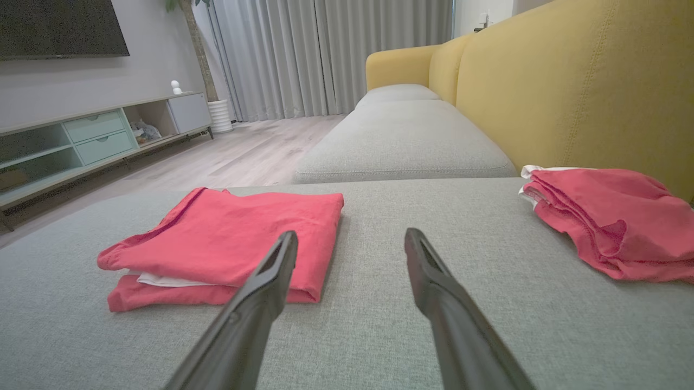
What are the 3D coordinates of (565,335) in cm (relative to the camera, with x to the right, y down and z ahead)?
(15.1, 8.2, 17.9)

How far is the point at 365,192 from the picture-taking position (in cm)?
40.8

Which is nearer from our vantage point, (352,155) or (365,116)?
(352,155)

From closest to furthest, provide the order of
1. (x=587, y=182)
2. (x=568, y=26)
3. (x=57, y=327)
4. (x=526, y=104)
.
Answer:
(x=57, y=327)
(x=587, y=182)
(x=568, y=26)
(x=526, y=104)

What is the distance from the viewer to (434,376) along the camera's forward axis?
165 millimetres

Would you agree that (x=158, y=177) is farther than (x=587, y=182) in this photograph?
Yes

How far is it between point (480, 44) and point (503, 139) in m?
0.562

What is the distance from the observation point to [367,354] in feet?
0.598

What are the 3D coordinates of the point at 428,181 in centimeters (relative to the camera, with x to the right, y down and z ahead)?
(13.5, -5.8, 44.5)

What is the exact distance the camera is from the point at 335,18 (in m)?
3.105

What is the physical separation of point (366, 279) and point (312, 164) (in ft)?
1.615

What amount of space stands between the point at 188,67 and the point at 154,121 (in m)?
0.951

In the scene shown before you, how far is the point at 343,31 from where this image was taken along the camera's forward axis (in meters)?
3.156

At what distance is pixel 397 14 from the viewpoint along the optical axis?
2996mm

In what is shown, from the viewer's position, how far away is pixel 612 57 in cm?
42.3

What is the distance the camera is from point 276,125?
325.3 cm

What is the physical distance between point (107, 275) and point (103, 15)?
9.424 ft
